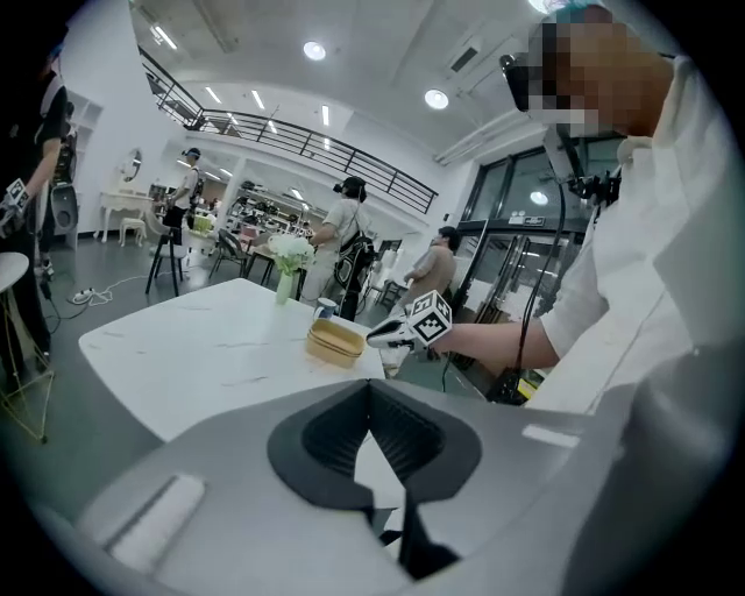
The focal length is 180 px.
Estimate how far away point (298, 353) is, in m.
0.462
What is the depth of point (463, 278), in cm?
321.1
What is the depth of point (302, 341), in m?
0.522
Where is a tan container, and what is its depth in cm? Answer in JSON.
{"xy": [330, 342], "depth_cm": 47.1}
